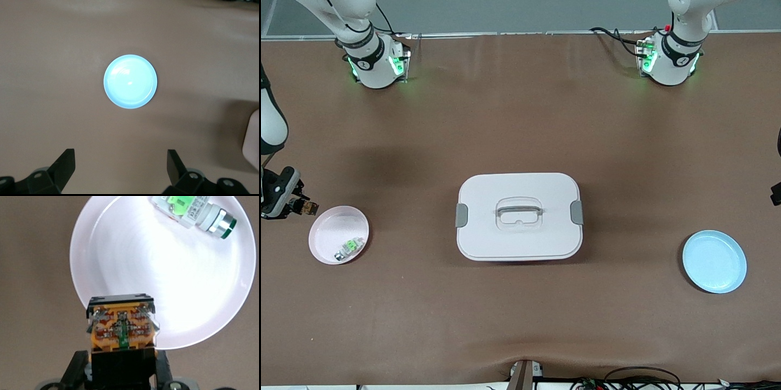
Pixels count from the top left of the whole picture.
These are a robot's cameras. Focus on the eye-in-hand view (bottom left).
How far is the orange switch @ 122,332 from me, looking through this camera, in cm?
13.7 cm
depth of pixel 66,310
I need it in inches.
11.5 in
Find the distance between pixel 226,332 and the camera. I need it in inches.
11.4 in
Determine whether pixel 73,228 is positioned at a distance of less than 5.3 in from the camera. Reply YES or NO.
NO
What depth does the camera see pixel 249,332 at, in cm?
28.7 cm
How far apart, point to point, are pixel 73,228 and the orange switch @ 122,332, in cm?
17.8 cm
